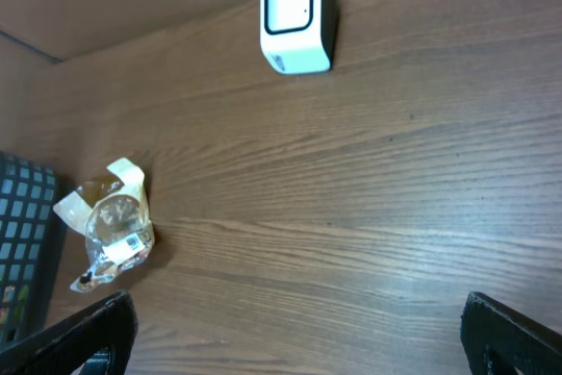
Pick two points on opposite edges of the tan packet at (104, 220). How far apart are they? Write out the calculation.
Actual size ≈ 15.4 cm
Opposite edges: (95, 178), (117, 275)
Apparent size = sqrt((117 - 95)^2 + (275 - 178)^2) = 99 px
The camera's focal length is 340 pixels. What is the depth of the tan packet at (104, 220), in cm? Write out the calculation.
Distance = focal length * actual size / apparent size = 340 * 15.4 / 99 = 52.9 cm
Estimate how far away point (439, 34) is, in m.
0.40
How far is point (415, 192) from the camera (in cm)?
37.5
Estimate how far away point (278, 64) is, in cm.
46.8
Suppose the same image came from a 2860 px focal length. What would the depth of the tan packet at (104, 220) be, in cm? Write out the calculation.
Distance = focal length * actual size / apparent size = 2860 * 15.4 / 99 = 444.9 cm
